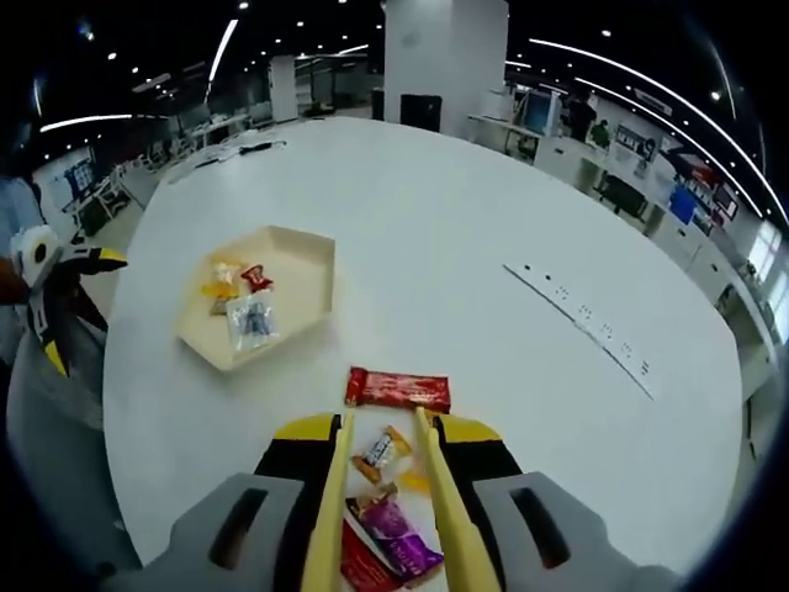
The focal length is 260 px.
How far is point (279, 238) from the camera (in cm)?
33.3
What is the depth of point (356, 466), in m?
0.167
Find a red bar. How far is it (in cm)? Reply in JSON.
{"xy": [397, 389], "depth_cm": 20.3}
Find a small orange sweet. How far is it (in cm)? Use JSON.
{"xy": [381, 452], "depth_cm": 17.4}
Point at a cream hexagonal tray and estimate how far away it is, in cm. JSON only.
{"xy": [318, 265], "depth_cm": 31.3}
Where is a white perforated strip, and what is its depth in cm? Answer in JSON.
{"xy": [588, 323], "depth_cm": 26.2}
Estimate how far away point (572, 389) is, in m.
0.207
